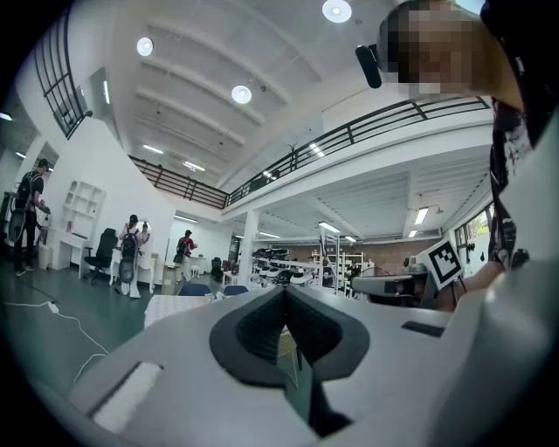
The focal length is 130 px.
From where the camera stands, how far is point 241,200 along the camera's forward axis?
12.736ft

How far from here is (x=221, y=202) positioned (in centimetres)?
517.2

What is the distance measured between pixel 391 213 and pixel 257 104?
549.7 cm

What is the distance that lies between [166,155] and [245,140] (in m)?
3.755

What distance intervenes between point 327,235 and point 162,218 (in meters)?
3.764

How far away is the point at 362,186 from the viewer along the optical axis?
2.252 m

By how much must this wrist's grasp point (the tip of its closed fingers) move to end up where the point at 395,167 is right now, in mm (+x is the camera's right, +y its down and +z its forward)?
(1484, -778, 1198)

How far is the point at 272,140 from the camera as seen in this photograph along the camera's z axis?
3.932 metres

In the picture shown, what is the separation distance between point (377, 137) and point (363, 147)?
0.258 meters

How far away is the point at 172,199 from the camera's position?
3.841 meters

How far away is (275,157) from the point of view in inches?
187.71

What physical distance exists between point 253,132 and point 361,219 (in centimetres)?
516.3

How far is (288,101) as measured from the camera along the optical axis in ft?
11.413

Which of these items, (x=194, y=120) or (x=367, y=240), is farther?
(x=367, y=240)

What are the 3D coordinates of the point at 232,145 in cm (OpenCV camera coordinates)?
(-205.7, -341.6, 512.5)

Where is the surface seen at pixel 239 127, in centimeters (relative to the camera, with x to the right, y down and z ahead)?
(-157.7, -376.6, 443.5)

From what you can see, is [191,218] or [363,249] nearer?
[191,218]

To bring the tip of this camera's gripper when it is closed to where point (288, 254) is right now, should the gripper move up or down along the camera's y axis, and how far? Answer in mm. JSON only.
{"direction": "down", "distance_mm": 614}

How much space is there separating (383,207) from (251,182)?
3923mm

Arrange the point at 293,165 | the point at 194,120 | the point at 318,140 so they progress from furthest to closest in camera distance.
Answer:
the point at 194,120, the point at 293,165, the point at 318,140

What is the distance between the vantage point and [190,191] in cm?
440.1

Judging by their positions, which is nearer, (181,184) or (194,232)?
(181,184)

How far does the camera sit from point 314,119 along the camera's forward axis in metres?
3.180

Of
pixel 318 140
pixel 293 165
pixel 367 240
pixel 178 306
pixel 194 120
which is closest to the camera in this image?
pixel 178 306

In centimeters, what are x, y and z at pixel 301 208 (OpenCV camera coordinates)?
(60.7, -41.1, 359.3)

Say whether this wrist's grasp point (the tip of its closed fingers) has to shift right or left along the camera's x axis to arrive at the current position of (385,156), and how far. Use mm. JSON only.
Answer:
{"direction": "right", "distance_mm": 1379}

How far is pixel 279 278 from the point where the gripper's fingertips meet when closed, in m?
2.419
